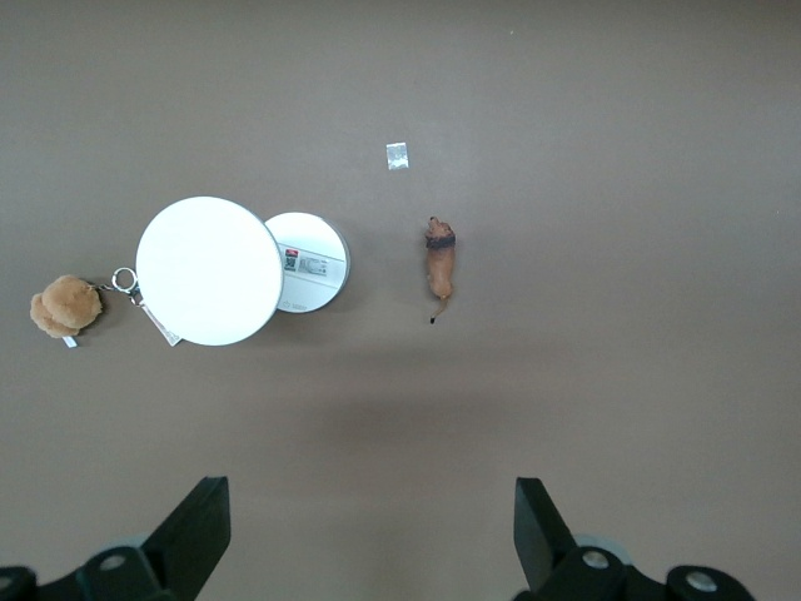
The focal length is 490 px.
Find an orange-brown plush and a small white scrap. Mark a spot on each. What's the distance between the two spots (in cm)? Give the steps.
Orange-brown plush: at (68, 306), depth ≈ 56.9 cm
Small white scrap: at (396, 150), depth ≈ 57.9 cm
Offset across the image ≈ 43.0 cm
Depth offset = 57.9 − 56.9 = 1.0 cm
Straight-line distance = √(offset across the image² + depth offset²) = √(43.0² + 1.0²) = 43.0 cm
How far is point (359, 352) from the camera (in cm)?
61.6
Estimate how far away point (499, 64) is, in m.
0.564
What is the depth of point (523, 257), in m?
0.598
